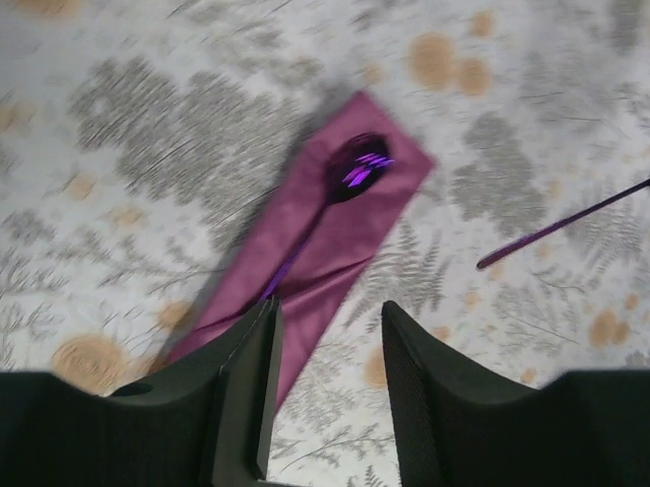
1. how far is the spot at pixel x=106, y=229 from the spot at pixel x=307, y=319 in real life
13.4 cm
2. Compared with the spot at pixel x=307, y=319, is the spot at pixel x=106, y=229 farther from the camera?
no
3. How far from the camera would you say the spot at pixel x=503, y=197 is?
37.3 cm
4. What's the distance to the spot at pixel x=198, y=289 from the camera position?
27.7 cm
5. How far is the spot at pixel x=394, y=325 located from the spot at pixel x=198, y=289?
19.0 cm
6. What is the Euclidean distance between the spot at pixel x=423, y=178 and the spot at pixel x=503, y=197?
10.1 cm
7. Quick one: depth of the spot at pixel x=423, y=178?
31.6 cm
